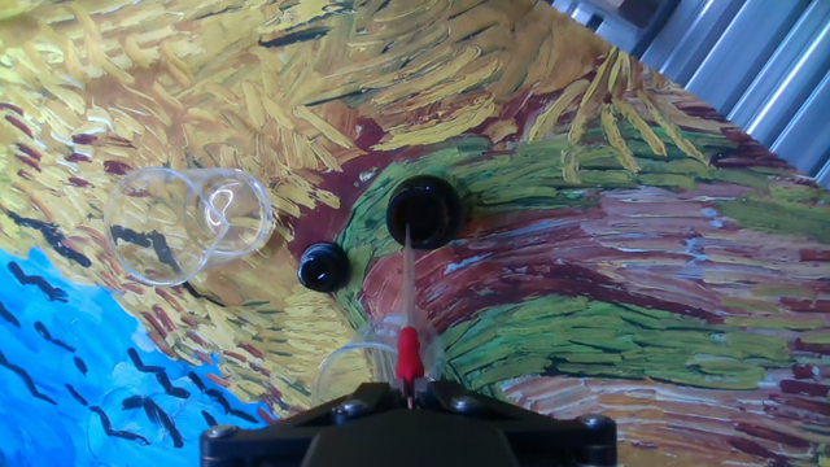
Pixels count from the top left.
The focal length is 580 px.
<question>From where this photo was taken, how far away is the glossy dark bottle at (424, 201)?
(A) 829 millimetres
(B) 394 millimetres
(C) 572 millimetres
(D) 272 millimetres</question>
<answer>(B)</answer>
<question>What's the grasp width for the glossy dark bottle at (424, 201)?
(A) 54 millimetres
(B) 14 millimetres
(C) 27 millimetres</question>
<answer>(A)</answer>
